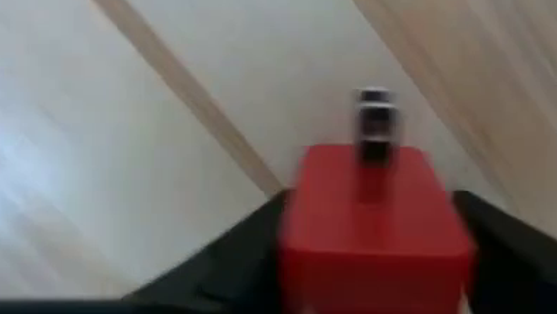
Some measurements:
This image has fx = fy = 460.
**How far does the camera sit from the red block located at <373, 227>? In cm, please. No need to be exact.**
It's 7 centimetres away.

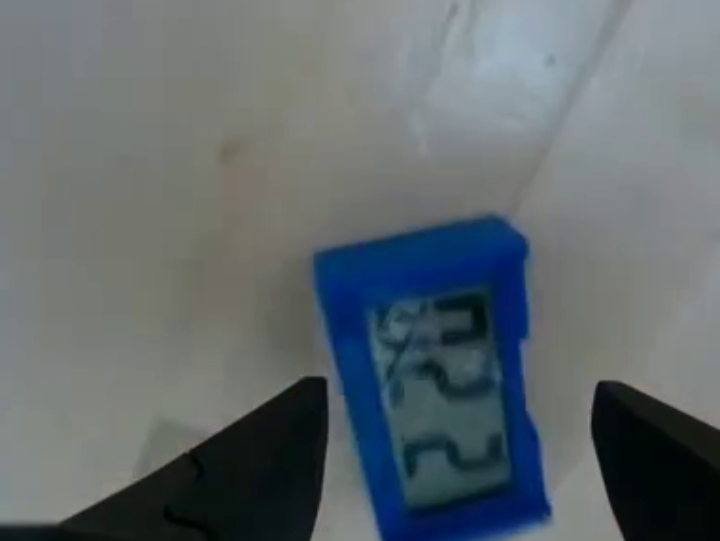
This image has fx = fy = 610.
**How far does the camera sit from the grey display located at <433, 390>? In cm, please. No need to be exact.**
It's 10 centimetres away.

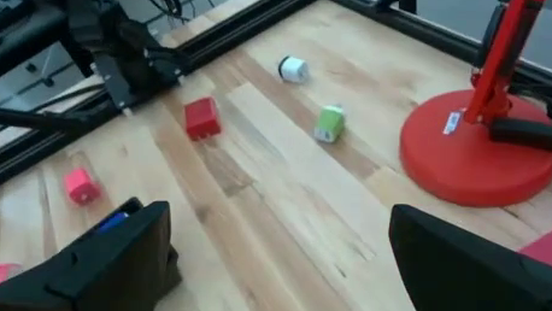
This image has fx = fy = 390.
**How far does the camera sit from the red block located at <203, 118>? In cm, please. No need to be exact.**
It's 55 centimetres away.

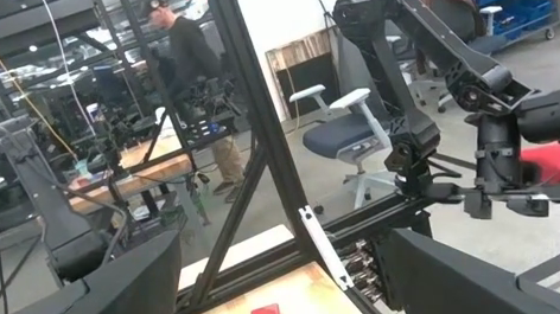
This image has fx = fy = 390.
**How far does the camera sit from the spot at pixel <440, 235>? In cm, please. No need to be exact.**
It's 211 centimetres away.

